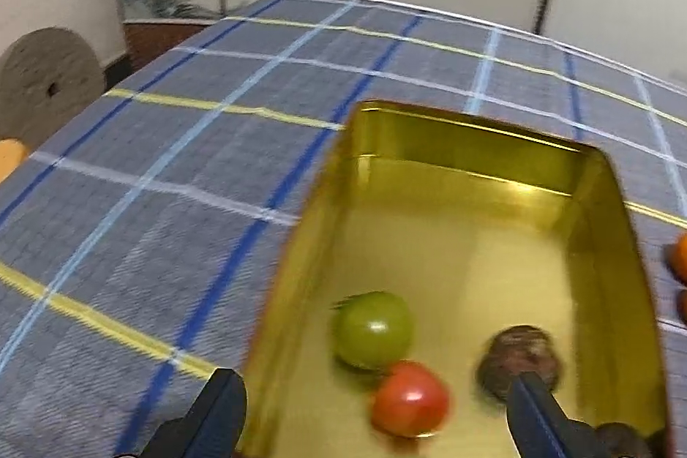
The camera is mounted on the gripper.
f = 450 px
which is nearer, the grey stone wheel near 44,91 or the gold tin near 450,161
The nearer one is the gold tin.
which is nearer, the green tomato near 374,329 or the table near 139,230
The nearer one is the green tomato.
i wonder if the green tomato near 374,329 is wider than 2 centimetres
Yes.
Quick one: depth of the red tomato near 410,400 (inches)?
6.9 inches from the camera.
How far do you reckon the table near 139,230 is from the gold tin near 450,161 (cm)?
21.6 centimetres
